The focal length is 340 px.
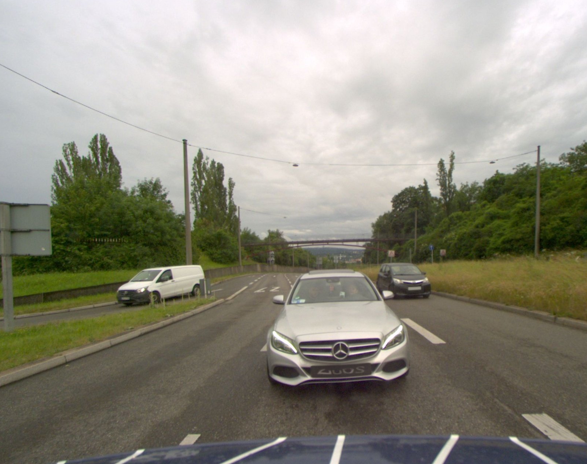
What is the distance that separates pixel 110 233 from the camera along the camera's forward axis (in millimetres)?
30249

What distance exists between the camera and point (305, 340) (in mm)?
3878

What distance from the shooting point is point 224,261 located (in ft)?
167

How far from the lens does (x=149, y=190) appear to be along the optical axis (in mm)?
36934

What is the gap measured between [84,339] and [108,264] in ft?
76.8

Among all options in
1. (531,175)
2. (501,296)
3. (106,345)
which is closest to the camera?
(106,345)

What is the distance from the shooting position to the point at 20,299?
20.7 meters

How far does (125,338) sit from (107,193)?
3021 cm

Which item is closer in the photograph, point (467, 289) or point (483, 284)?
point (483, 284)

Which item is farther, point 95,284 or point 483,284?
point 95,284

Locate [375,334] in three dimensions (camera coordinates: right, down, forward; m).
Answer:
(1.03, 1.27, 3.96)

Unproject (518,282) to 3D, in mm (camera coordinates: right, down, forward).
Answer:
(7557, 1662, 10109)

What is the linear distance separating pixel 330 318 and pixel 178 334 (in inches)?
230

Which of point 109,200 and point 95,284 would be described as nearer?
point 95,284

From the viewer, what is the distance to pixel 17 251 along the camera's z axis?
11.1 metres

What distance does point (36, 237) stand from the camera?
1105cm

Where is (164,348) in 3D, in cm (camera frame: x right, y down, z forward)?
(-269, 252, 746)

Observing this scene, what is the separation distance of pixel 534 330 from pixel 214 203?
7365 cm

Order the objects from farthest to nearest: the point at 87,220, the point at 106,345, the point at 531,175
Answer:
the point at 531,175 → the point at 87,220 → the point at 106,345

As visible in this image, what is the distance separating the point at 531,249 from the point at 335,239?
45.6m

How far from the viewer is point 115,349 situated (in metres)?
7.50

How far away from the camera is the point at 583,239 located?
1004 inches

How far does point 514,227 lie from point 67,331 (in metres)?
43.5
